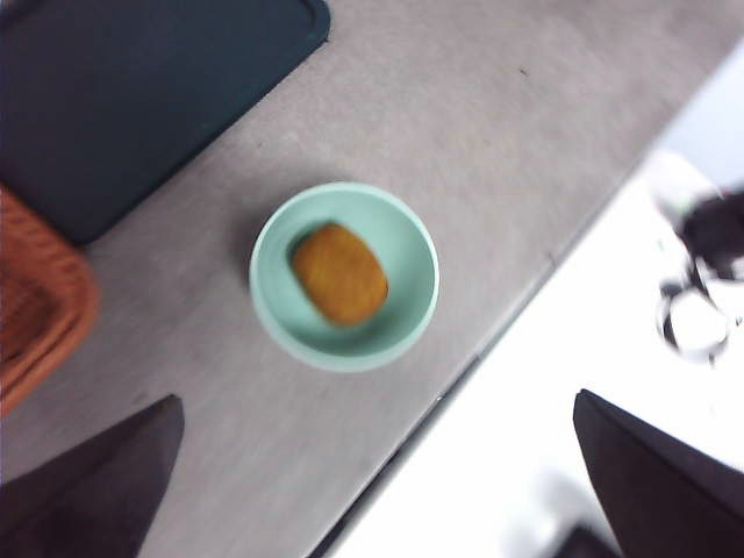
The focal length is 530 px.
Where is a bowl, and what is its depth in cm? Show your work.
Pixel: (384, 221)
Edge pixels: (249, 277), (438, 277)
Span in pixels = 438 - 249 = 189 px
Real span ≈ 12.2 cm
Distance = focal length × real span / span in pixels = 530 × 12.2 / 189 = 34.2 cm
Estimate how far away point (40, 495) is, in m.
0.080
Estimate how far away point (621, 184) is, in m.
0.450
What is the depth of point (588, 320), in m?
0.420
